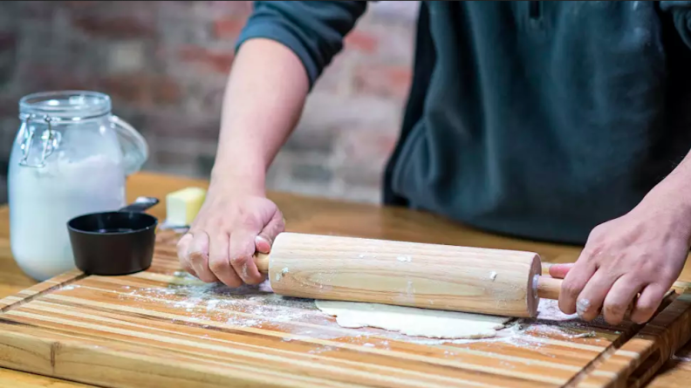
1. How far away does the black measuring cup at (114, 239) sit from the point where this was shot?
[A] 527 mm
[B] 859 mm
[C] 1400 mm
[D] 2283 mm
C
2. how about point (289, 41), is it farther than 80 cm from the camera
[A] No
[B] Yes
B
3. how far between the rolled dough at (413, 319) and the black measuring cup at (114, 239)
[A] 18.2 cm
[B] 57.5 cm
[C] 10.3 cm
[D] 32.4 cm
D
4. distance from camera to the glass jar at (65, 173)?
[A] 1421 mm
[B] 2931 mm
A
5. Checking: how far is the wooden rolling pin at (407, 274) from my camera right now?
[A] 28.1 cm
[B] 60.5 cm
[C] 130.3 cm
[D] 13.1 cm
C
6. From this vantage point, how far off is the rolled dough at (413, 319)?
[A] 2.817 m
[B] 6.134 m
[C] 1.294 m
C
